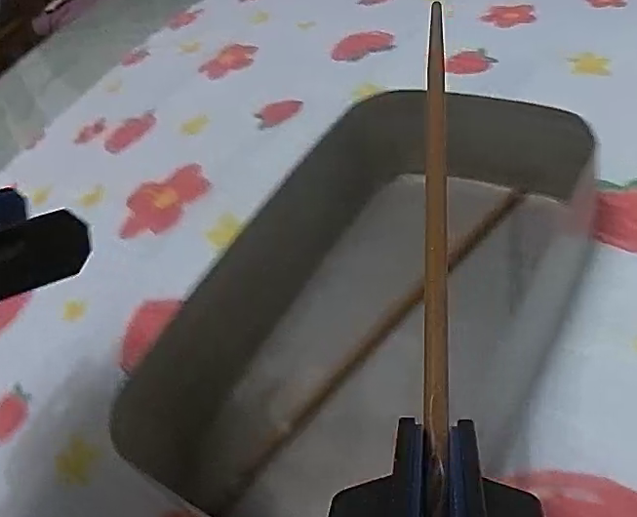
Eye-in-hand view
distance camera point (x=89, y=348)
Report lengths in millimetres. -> ~313 mm
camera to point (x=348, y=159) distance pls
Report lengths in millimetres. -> ~293 mm
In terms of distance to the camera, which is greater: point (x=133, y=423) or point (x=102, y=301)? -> point (x=102, y=301)
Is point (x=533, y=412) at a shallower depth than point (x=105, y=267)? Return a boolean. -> true
